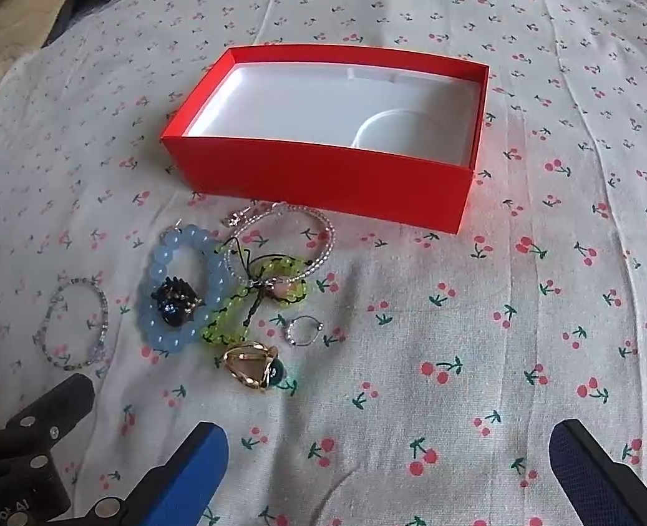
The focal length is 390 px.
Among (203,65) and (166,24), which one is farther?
(166,24)

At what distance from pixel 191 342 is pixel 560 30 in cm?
43.2

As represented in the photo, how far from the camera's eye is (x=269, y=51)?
237 millimetres

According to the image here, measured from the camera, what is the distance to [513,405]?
152 millimetres

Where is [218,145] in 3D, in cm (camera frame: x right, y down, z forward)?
(-5.9, -6.6, 20.2)

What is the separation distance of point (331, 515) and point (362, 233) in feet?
0.481

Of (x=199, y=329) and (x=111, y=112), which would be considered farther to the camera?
(x=111, y=112)

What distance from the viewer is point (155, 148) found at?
279mm

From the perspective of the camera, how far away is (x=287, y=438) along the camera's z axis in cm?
16.5

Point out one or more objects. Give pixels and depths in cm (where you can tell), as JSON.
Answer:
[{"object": "green bead bracelet", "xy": [256, 299]}, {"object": "cherry-print sheet", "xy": [608, 311], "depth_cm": 16.4}, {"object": "silver chain bracelet", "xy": [320, 243]}, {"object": "small silver ring", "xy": [303, 328]}, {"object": "blue bead bracelet", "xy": [178, 286]}, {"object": "red box", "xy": [320, 181], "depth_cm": 20.6}]

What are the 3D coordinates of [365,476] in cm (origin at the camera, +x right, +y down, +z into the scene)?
(1.6, 9.2, 14.8)

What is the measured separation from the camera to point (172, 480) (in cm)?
7.6

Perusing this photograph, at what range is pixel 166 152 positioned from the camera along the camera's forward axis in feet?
0.899

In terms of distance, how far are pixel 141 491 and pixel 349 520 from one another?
0.331ft

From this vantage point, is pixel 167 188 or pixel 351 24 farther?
pixel 351 24

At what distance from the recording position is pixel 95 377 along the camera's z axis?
194 millimetres

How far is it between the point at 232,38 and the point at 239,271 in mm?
282

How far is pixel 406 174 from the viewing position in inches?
7.03
